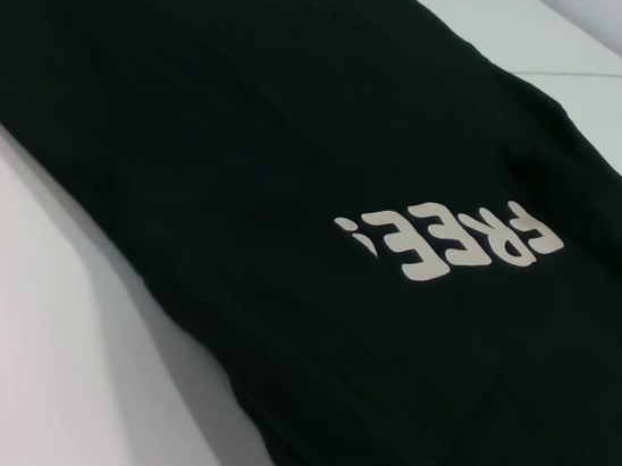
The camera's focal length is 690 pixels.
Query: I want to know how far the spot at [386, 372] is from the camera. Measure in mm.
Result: Around 298 millimetres
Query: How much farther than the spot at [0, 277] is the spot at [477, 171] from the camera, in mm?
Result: Around 227 millimetres
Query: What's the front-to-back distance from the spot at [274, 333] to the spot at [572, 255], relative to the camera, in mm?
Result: Around 165 millimetres
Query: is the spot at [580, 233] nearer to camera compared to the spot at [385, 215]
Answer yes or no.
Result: No
